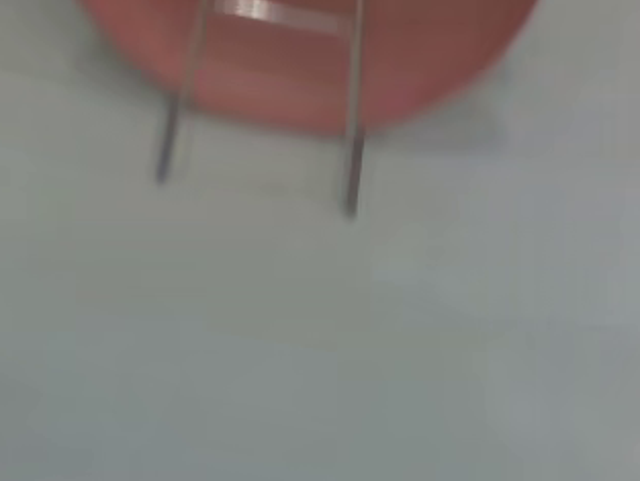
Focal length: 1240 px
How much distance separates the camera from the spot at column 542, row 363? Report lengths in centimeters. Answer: 52.1
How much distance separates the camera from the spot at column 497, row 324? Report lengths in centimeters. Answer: 53.0
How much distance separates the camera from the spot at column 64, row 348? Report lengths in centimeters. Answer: 49.6
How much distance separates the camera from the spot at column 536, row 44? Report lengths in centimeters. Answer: 62.8
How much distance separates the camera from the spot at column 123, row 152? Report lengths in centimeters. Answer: 55.7
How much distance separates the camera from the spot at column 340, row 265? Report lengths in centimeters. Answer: 53.7
